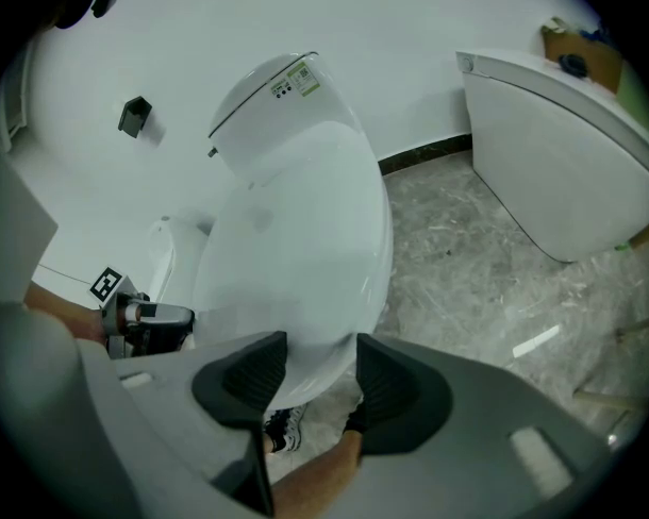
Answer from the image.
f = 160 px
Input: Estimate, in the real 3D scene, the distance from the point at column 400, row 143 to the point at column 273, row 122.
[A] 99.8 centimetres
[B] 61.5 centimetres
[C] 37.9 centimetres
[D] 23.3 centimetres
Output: B
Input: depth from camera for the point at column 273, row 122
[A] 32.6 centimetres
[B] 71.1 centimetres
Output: A
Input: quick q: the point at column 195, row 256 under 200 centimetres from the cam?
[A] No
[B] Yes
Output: B
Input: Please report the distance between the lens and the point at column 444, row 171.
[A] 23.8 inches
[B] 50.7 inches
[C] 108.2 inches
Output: A
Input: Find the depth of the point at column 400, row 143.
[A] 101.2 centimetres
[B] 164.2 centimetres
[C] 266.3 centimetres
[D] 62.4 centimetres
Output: D
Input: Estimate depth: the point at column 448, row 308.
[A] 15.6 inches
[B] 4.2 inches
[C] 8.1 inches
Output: A
